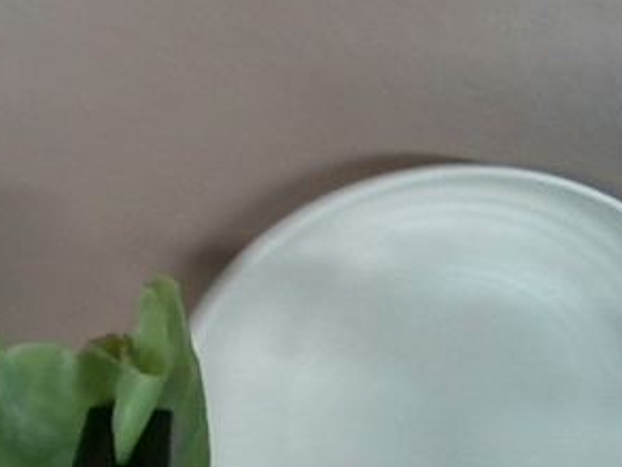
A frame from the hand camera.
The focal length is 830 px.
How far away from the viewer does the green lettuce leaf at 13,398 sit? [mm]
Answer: Estimated at 158 mm.
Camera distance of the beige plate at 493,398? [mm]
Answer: The depth is 306 mm.
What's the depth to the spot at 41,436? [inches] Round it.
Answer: 6 in or so.
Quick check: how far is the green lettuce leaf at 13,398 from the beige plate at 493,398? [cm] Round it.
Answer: Roughly 19 cm.
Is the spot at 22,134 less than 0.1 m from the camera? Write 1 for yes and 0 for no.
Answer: 0
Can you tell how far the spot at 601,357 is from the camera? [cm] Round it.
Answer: About 30 cm.
